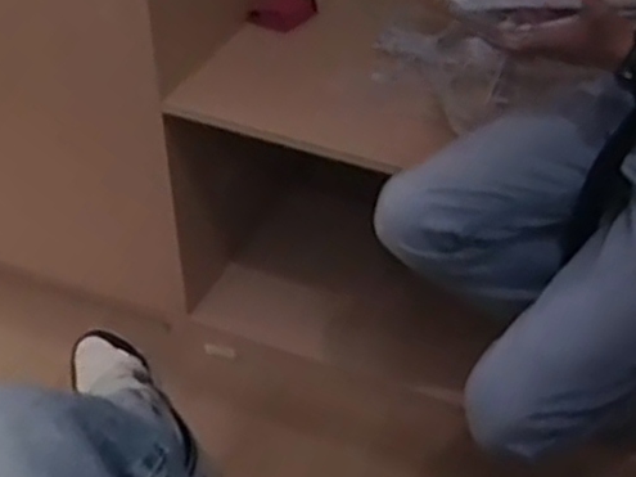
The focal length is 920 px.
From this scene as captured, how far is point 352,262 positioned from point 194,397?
350 millimetres

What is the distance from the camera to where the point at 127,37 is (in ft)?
4.31

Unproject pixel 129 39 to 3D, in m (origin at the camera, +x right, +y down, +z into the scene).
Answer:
(-0.268, -0.283, 1.316)

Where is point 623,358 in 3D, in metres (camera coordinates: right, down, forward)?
(0.327, 0.128, 0.963)

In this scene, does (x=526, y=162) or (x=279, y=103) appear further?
(x=279, y=103)

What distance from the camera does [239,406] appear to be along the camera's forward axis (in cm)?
153.9

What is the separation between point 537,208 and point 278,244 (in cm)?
61.6

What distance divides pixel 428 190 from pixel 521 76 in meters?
0.34

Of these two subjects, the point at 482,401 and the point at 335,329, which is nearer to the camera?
the point at 482,401

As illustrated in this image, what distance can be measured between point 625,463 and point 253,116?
0.75m

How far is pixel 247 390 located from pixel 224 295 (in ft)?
0.58

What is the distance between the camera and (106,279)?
179.6 centimetres

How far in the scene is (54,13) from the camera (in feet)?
4.38

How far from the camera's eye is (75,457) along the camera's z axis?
54.7cm

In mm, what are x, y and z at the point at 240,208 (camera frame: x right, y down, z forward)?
(-127, -49, 1527)

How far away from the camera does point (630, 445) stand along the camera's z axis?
1347 millimetres

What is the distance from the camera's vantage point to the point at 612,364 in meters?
0.96

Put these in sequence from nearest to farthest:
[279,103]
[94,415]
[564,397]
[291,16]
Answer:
[94,415], [564,397], [279,103], [291,16]

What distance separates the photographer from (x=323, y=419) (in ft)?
4.93

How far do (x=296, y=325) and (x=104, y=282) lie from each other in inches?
17.63

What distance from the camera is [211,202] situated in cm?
151.3

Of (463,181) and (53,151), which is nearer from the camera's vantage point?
(463,181)

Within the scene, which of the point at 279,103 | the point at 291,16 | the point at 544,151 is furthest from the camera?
the point at 291,16
